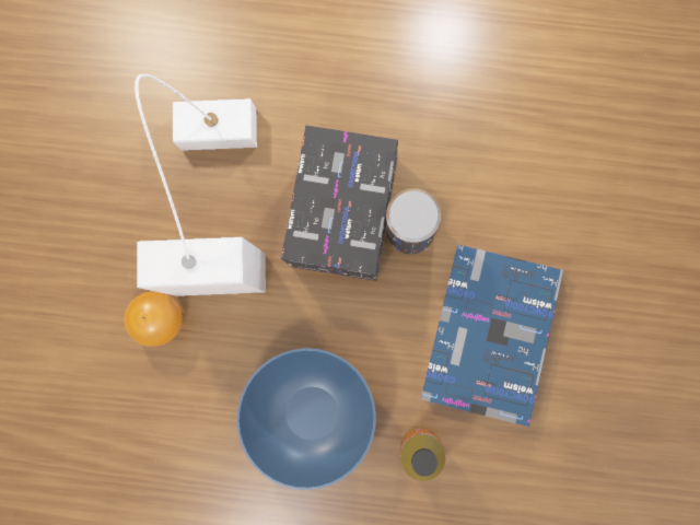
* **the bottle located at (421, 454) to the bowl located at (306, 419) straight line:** 18.7 centimetres
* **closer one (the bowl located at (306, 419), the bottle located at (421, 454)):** The bottle
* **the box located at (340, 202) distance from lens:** 85.9 centimetres
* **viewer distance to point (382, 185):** 85.9 centimetres
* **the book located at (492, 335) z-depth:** 90.1 centimetres
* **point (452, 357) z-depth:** 90.1 centimetres
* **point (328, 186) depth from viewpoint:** 86.3 centimetres
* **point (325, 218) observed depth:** 85.8 centimetres
